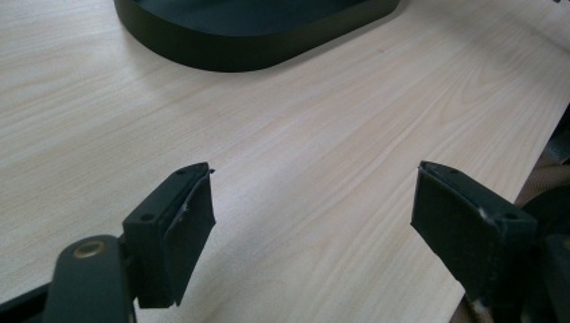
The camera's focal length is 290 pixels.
[request] distance the spot at pixel (326, 131) and the spot at pixel (137, 253)
(in mm) Digits only.
[reply] 147
[request] What distance separates the spot at pixel (84, 89) from the spot at pixel (253, 85) in mm? Digits only.
[reply] 101
[request] nearer the camera? the spot at pixel (137, 253) or the spot at pixel (8, 141)
[reply] spot at pixel (137, 253)
[request] Am I right that the spot at pixel (223, 300) is closer to the camera than the spot at pixel (84, 89), or not?
[reply] yep
[request] If I'm looking through this camera, how far away is the spot at pixel (253, 85) in mm? Digits only.
[reply] 200
[request] Guess how far the spot at pixel (326, 131) is from the lens. (in mm) Digits only.
[reply] 194
[request] From the spot at pixel (223, 300), how far is the spot at pixel (8, 141) in mm? Digits only.
[reply] 132
